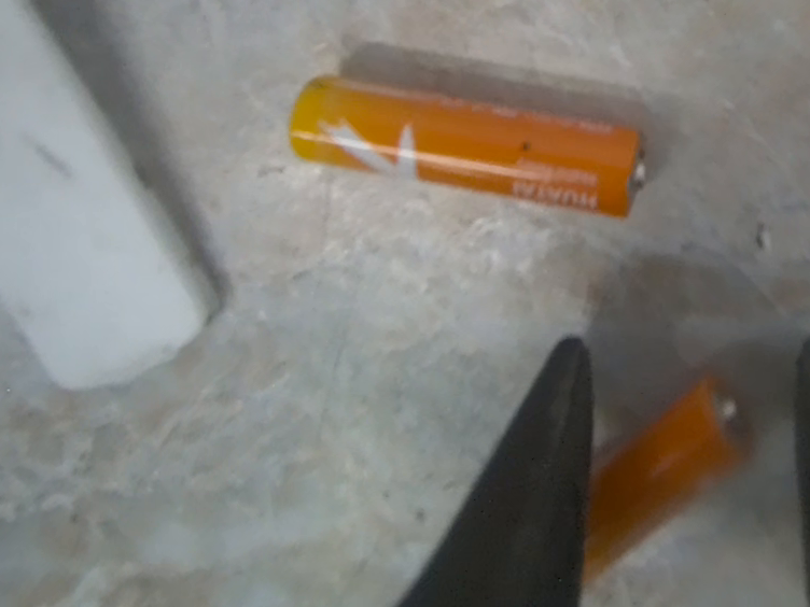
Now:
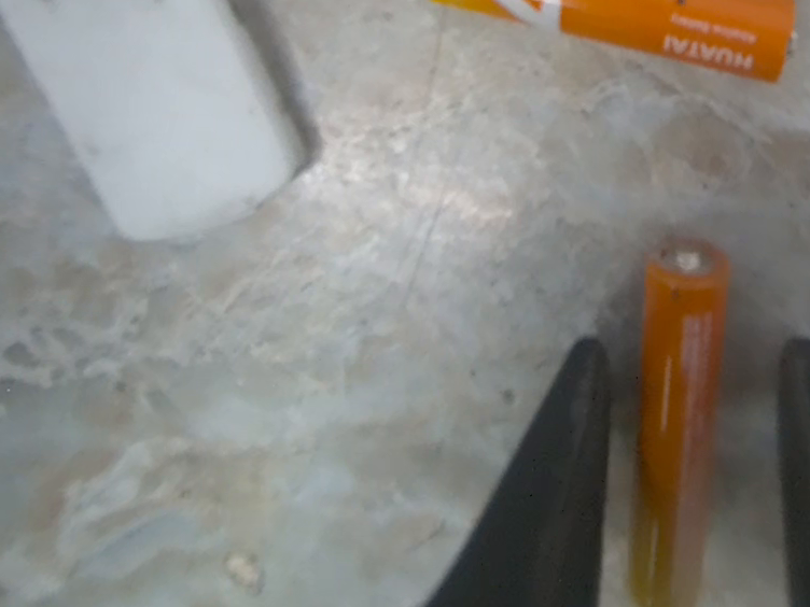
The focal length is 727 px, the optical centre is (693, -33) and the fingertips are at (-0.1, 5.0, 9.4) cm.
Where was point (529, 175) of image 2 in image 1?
[421, 310]
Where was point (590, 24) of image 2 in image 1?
[445, 173]
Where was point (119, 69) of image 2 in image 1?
[39, 239]
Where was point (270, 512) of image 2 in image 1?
out of view
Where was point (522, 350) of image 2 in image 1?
[431, 472]
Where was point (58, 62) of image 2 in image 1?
out of view
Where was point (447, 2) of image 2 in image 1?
[316, 160]
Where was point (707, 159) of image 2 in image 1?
[584, 287]
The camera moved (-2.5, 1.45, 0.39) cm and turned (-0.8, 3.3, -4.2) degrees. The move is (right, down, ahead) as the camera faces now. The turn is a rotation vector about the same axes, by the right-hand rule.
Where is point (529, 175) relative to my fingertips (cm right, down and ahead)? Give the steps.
Same point in image 1: (421, 310)
Lens distortion: small
With the camera's turn undone = (421, 310) rotated by (0.8, -3.3, 4.2) degrees = (349, 283)
Parallax in x = 349 - 529 = -180 px
Pixels from centre = 349 - 693 = -344 px
Depth = (focal length * move right - pixels from centre * move ahead) / parallax = (727 * (-2.5) - (-344) * 0.39) / (-180) = (-1817.5 - (-134.16)) / (-180) = -1683.34 / (-180) = 9.4 cm
Right of the camera: about -2.1 cm
Down from the camera: about 2.5 cm
From the fingertips = (right, down, depth) - fingertips = (-2.1, 2.5, 9.4) - (-0.1, 5.0, 9.4) = (-2.0, -2.5, 0.0) cm
Between the fingers? no
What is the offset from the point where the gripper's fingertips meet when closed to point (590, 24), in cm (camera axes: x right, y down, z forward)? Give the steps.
Same point in image 1: (445, 173)
Lens distortion: small
With the camera's turn undone = (445, 173) rotated by (0.8, -3.3, 4.2) degrees = (384, 146)
Parallax in x = 384 - 590 = -206 px
Pixels from centre = 384 - 693 = -309 px
Depth = (focal length * move right - pixels from centre * move ahead) / parallax = (727 * (-2.5) - (-309) * 0.39) / (-206) = (-1817.5 - (-120.51)) / (-206) = -1696.99 / (-206) = 8.2 cm
Right of the camera = (x - centre x) * depth / focal length = (590 - 693) * 8.2 / 727 = -1.2 cm
Down from the camera = (y - centre y) * depth / focal length = (24 - (-33)) * 8.2 / 727 = 0.6 cm
From the fingertips = (right, down, depth) - fingertips = (-1.2, 0.6, 8.2) - (-0.1, 5.0, 9.4) = (-1.1, -4.4, -1.2) cm
Between the fingers? no
